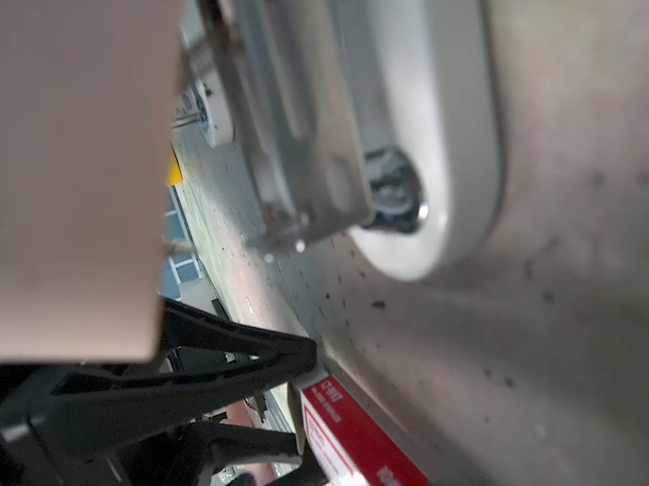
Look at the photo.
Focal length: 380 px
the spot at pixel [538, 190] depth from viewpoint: 4 centimeters.
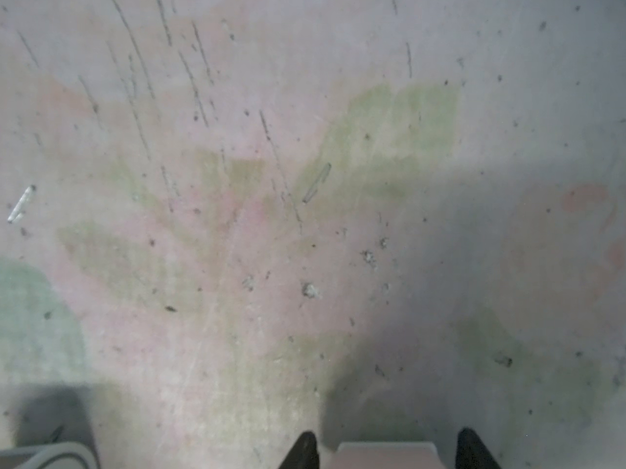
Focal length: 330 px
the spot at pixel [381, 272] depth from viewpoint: 9 centimeters.
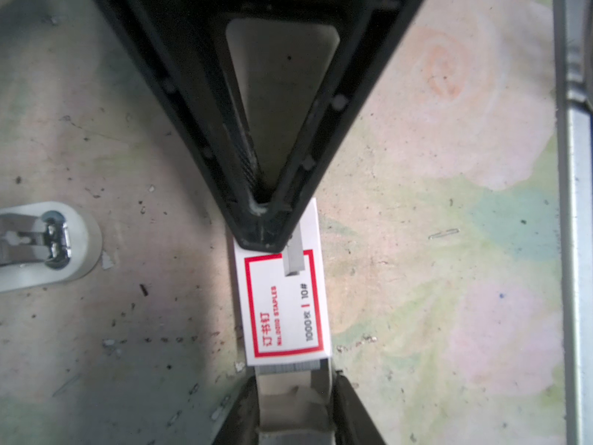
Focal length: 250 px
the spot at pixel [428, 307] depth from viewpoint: 10 centimeters.
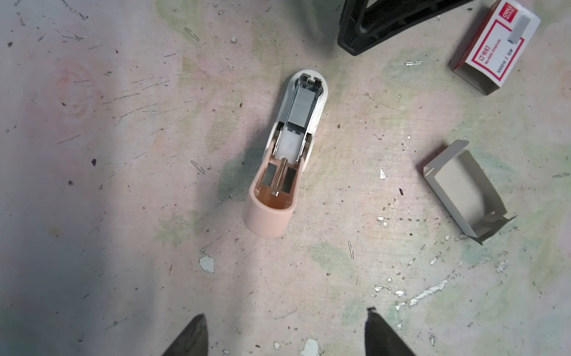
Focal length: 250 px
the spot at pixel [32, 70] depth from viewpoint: 17 centimeters.
